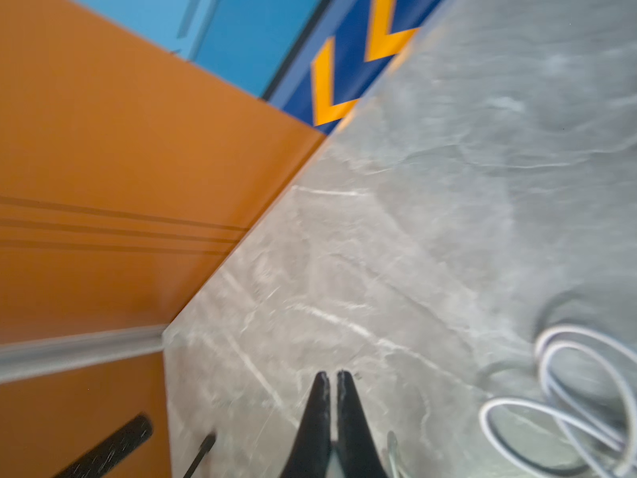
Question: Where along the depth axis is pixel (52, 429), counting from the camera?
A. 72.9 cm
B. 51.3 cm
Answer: B

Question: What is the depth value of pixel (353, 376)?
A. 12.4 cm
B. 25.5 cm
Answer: B

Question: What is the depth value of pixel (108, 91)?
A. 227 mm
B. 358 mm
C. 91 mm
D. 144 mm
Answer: A

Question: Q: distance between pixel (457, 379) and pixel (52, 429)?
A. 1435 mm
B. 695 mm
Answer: B

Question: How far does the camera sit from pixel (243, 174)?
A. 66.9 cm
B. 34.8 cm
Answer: B

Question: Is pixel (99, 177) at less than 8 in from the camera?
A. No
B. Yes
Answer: A

